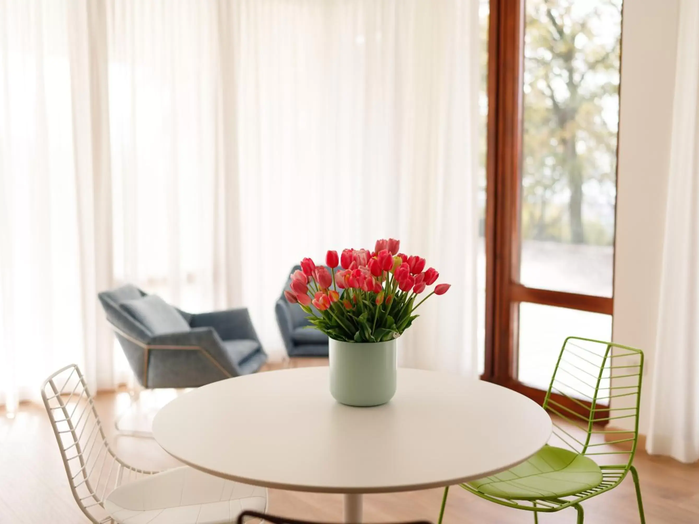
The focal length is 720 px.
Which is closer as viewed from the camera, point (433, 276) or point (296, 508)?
point (433, 276)

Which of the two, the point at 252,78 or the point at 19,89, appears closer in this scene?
the point at 19,89

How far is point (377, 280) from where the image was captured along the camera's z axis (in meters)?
2.04

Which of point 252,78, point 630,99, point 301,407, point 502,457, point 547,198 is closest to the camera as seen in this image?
point 502,457

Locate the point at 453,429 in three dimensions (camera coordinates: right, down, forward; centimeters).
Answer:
(29, 46, 200)

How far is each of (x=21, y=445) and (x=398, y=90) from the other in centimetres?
347

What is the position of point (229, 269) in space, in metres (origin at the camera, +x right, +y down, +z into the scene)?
(-0.93, 0.06, 5.61)

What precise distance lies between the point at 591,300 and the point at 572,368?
0.50 m

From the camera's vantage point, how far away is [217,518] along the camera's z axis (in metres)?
2.08

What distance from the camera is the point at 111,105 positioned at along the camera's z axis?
4.98m

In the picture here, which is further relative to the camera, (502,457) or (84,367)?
(84,367)

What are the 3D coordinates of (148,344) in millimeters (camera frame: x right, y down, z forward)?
(-1120, 463, 4053)

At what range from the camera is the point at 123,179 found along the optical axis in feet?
16.4

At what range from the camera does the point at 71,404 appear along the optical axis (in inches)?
192

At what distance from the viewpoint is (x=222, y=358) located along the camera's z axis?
13.1 feet

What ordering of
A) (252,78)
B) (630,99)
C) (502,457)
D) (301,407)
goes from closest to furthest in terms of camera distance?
1. (502,457)
2. (301,407)
3. (630,99)
4. (252,78)

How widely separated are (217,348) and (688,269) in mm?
2523

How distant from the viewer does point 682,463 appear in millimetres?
3738

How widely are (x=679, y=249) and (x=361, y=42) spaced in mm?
3002

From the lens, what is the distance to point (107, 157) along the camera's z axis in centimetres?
495

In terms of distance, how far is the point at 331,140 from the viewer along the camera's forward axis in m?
5.91

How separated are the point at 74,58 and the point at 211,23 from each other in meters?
1.07

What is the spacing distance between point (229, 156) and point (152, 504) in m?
3.72
